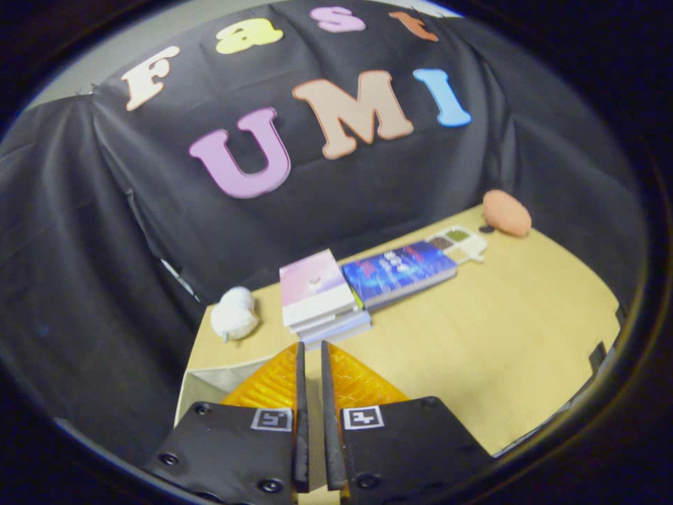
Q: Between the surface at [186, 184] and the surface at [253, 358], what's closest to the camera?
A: The closer one is the surface at [253, 358].
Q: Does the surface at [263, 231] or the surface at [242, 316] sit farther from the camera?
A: The surface at [263, 231], it's more distant.
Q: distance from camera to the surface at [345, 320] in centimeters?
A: 49.0 centimetres.
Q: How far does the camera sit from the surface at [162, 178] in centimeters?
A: Around 61.2 centimetres.
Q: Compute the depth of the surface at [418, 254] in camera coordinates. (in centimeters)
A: The camera is 63.7 centimetres from the surface at [418, 254].
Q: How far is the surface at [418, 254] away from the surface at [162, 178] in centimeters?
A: Somewhere around 90.8 centimetres.
